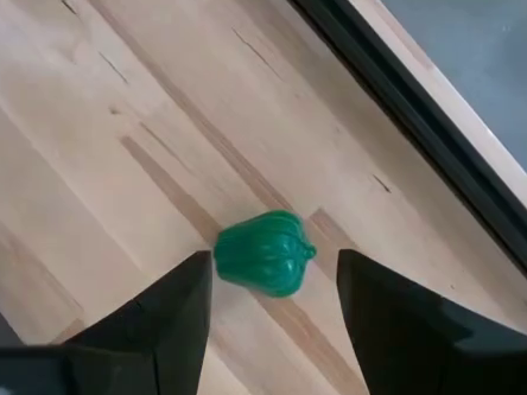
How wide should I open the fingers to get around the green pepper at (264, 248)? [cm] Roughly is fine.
5 cm
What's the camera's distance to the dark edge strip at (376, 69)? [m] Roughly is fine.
0.23 m
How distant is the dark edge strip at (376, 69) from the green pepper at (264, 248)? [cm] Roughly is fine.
13 cm
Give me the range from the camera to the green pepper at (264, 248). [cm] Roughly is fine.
21 cm
